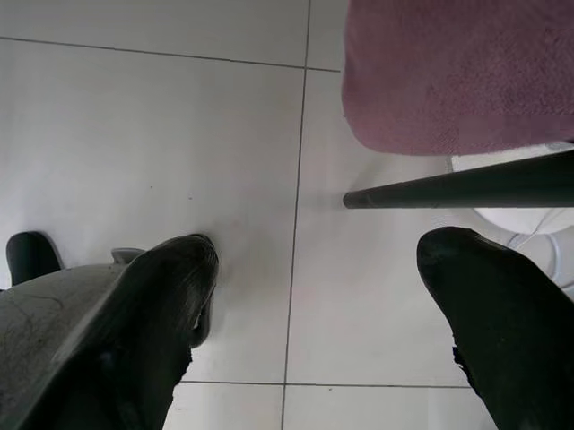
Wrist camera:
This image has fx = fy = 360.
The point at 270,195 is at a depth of 63.2 cm.
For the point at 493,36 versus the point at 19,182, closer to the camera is the point at 493,36.
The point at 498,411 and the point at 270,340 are 60.9 cm apart.
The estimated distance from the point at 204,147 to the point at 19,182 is 30.0 cm.
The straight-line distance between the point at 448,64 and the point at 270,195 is 50.2 cm.
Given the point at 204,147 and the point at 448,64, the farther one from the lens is the point at 204,147.
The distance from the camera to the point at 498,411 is 7.0 cm.
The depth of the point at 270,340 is 64.4 cm.
